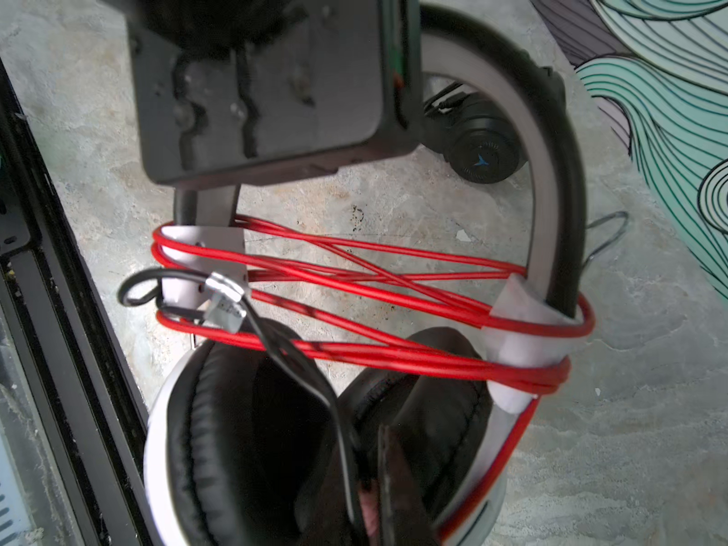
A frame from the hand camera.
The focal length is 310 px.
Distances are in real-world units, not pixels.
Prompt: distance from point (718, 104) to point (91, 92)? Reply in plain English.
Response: Just about 767 mm.

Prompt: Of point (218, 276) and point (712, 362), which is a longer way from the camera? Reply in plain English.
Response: Looks like point (712, 362).

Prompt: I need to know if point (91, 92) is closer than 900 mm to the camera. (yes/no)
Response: Yes.

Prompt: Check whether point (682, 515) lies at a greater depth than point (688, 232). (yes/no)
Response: No.

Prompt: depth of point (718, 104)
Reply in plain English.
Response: Close to 381 mm.

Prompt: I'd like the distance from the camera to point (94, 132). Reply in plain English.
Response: Estimated at 352 mm.

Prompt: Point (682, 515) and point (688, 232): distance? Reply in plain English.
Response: Best guess: 358 mm.

